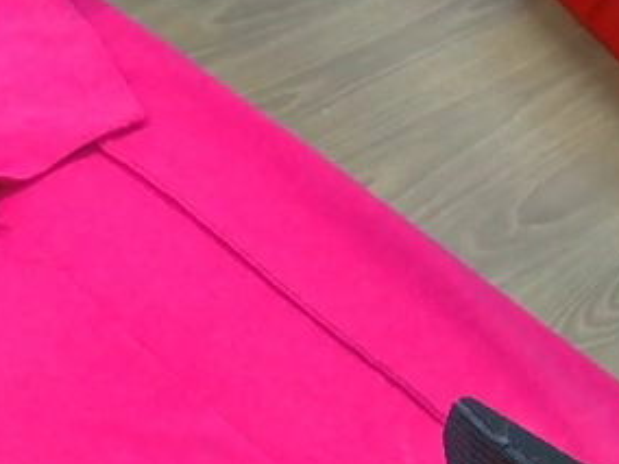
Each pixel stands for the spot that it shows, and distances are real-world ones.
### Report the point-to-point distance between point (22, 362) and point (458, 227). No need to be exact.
About 25 cm.

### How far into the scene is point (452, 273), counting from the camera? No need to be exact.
It's 47 cm away.

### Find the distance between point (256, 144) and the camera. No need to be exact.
Roughly 49 cm.

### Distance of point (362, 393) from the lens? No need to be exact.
Depth: 42 cm.

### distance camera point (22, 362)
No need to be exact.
About 39 cm.

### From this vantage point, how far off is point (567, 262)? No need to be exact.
49 cm.

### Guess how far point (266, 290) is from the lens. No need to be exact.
That's 44 cm.

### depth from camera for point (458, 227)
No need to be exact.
It's about 49 cm away.

